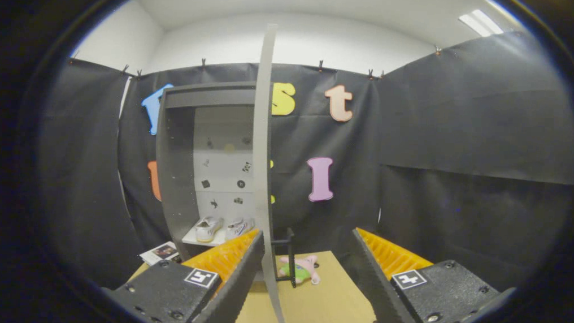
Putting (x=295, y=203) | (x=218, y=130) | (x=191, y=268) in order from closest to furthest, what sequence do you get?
(x=191, y=268)
(x=218, y=130)
(x=295, y=203)

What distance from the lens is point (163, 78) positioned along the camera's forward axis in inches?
38.40

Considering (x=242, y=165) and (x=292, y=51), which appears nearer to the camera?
(x=242, y=165)

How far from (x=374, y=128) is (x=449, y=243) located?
98.2cm

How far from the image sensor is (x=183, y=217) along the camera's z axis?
2.115 ft

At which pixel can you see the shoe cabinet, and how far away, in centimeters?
[205, 165], 83.0 centimeters

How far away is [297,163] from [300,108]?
39.4 centimetres

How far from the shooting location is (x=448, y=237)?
59.6cm

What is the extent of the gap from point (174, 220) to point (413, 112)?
130.8cm

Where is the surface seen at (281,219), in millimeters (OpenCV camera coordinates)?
(-42, 410, 1103)

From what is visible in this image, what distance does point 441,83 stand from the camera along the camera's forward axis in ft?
1.978

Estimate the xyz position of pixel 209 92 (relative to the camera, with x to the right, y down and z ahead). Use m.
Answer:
(-0.254, -0.254, 0.525)

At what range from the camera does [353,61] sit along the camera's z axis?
1190mm

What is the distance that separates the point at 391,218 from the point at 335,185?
0.472 meters

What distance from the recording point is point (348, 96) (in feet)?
3.764

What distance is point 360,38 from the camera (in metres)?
1.202

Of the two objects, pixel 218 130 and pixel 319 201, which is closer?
pixel 218 130

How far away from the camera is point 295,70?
110.6 centimetres
